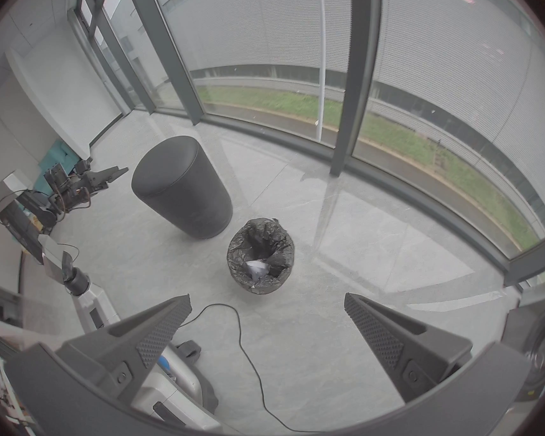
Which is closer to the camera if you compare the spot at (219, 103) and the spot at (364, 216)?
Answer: the spot at (364, 216)
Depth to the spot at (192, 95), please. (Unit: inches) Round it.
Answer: 48 in
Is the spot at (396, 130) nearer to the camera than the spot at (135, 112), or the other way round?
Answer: the spot at (396, 130)
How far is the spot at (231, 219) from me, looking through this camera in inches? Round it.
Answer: 35 in
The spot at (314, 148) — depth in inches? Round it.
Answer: 39 in
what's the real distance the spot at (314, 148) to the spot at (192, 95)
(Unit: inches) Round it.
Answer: 50 in
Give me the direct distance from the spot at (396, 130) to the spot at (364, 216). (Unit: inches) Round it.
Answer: 18 in
